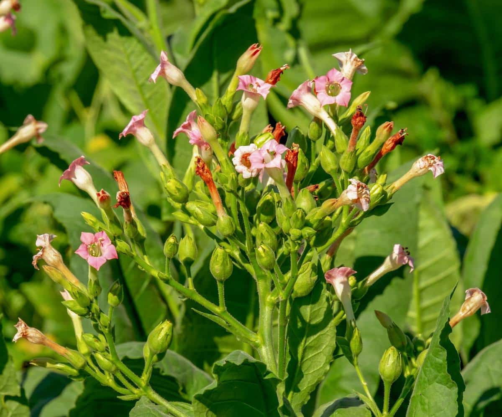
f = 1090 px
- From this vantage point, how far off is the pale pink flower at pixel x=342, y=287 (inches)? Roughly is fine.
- 26 inches
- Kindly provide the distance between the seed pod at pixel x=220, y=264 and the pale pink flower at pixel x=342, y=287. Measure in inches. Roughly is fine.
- 3 inches
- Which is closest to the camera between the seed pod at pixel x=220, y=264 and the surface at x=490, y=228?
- the seed pod at pixel x=220, y=264
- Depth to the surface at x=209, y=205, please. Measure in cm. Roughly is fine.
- 67 centimeters
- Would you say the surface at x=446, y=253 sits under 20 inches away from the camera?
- no
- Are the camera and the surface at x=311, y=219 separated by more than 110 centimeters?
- no
